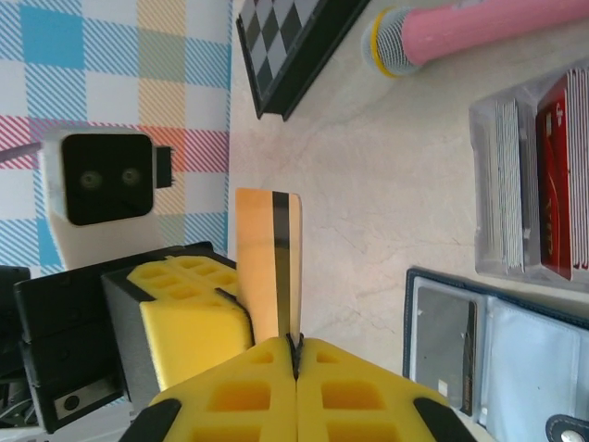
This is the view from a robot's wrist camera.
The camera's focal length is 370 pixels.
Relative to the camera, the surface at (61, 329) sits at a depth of 0.151 m.
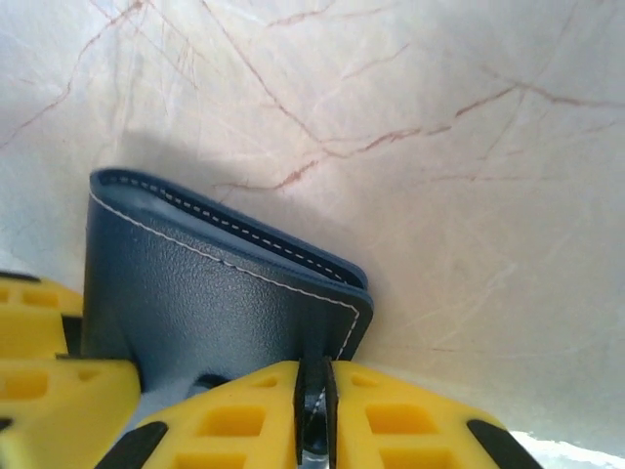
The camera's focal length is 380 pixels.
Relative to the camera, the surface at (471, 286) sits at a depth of 0.078 m.
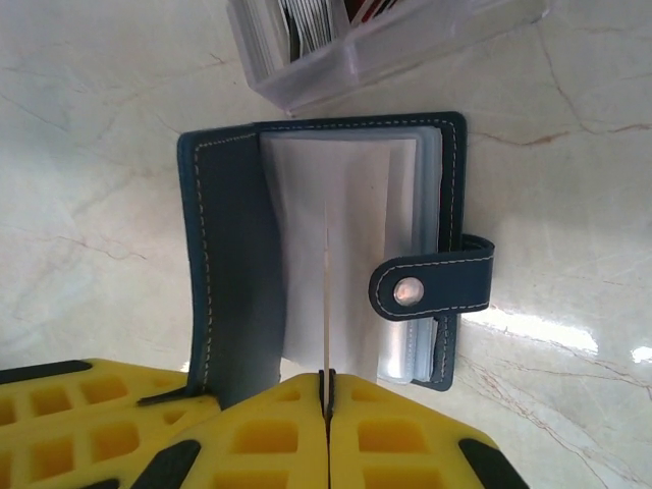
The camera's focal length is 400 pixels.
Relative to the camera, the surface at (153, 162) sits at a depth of 0.198 m.
